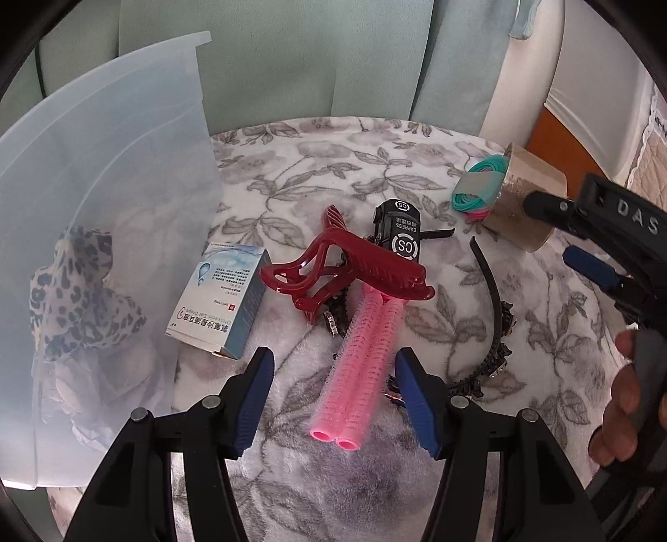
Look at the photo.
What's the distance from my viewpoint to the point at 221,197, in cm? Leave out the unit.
22.8
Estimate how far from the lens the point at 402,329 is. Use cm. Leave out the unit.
15.7
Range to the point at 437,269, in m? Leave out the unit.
0.180
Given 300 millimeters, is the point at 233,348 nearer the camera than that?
Yes
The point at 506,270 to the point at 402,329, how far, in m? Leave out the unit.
0.112
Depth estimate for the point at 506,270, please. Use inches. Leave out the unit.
7.0
